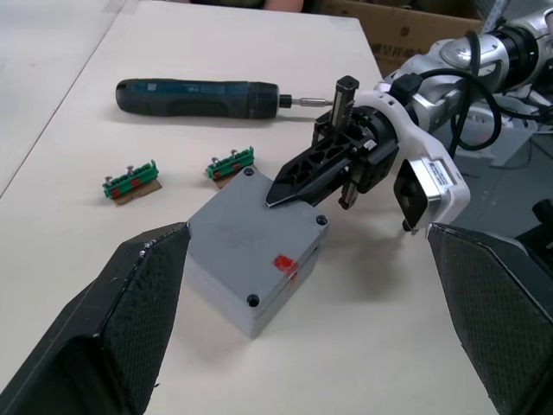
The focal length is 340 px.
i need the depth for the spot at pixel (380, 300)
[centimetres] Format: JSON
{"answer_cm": 26.1}
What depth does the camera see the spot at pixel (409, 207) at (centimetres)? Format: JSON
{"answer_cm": 24.2}
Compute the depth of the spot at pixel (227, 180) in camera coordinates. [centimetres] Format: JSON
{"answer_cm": 32.2}
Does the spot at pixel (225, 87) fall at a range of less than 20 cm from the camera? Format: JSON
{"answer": false}
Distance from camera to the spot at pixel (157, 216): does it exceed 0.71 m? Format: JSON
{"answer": false}
